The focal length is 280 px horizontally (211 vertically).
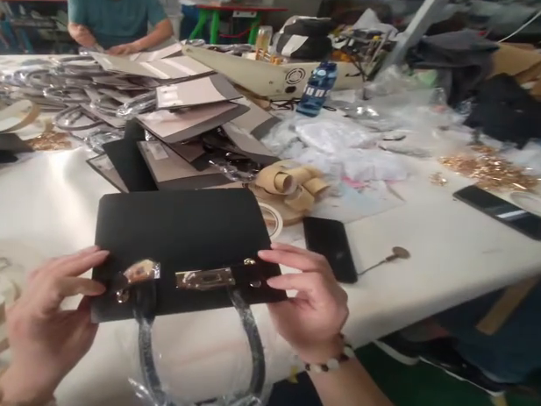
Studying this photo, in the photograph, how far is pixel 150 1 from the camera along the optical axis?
1.128 m

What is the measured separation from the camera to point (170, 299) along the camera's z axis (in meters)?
0.260

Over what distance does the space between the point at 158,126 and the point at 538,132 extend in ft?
3.892

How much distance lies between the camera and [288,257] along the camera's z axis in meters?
0.303

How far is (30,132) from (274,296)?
787 mm

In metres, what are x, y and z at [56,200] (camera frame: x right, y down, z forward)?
(-0.402, -0.001, 0.458)

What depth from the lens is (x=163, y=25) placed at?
1.292m

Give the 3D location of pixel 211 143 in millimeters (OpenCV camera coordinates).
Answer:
(-121, -164, 554)

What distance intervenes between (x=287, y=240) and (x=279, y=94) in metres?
0.722

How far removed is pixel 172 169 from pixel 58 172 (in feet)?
0.850

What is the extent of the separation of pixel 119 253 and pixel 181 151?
0.342 m

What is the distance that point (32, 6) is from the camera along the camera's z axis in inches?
79.69

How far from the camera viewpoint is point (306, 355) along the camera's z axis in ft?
1.021

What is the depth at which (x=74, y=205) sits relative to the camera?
459 mm

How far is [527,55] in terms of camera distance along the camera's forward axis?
100.1 cm

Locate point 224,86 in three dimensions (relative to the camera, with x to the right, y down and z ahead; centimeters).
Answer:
(-8.9, -32.1, 53.1)

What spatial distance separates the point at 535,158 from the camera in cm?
91.9
